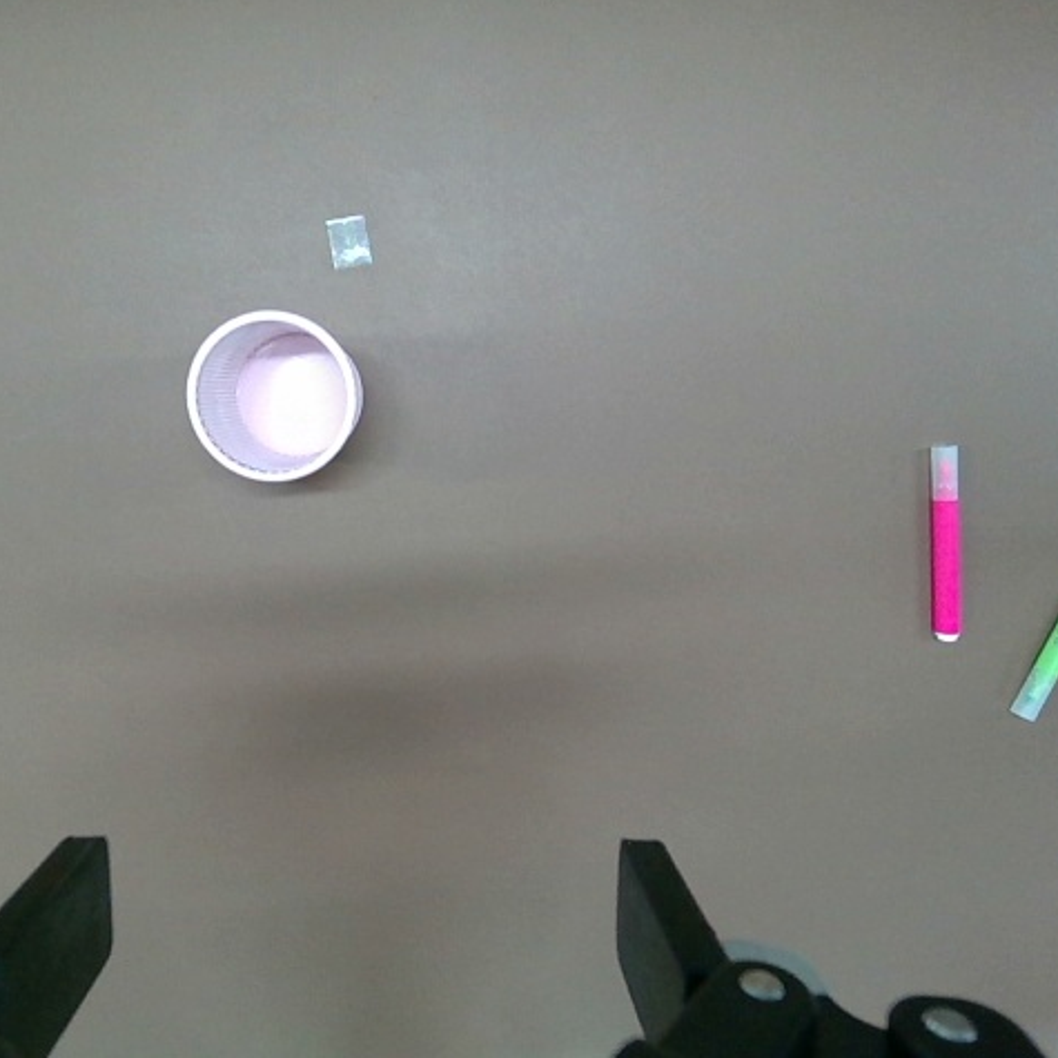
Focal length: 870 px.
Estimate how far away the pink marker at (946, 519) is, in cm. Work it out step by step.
True span ≈ 13.0 cm
Opposite edges: (946, 446), (946, 640)
Span in the image = 640 - 446 = 194 px
Depth = focal length × true span / span in the image = 870 × 13.0 / 194 = 58.3 cm
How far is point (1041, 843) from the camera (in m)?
0.605
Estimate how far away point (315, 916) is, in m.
0.613
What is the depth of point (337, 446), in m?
0.475
